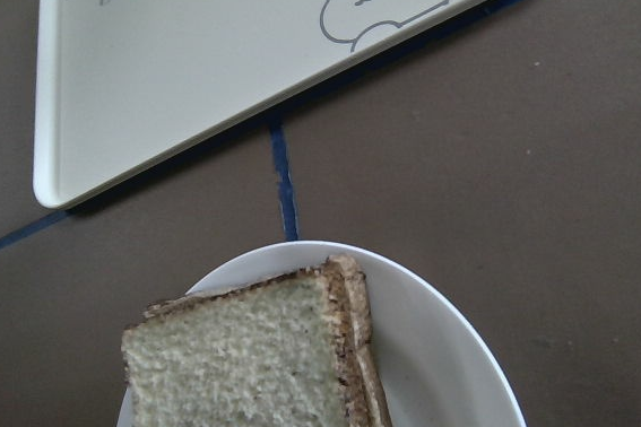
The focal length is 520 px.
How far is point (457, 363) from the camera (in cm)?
20.4
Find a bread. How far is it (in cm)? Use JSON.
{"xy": [259, 400], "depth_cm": 20.8}
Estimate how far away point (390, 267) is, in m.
0.218
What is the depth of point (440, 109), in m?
0.271
